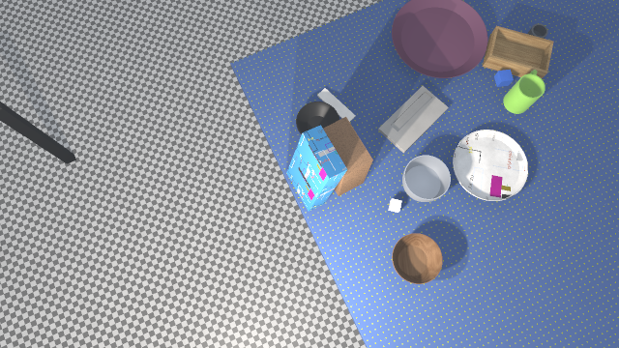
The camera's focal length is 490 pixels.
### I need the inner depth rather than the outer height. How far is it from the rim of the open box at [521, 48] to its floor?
about 4.7 cm

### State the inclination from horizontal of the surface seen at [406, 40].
about 1 degree

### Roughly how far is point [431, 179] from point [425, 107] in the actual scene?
about 19.7 cm

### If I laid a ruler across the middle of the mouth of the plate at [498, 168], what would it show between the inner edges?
about 19.1 cm

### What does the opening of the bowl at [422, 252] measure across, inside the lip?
about 11.7 cm

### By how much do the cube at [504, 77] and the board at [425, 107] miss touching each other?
about 15.8 cm

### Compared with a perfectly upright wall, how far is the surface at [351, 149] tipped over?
about 90 degrees

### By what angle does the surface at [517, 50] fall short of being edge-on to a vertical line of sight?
about 89 degrees

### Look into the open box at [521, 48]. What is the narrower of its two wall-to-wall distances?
about 8.7 cm

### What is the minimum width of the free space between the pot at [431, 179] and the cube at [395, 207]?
about 2.4 cm

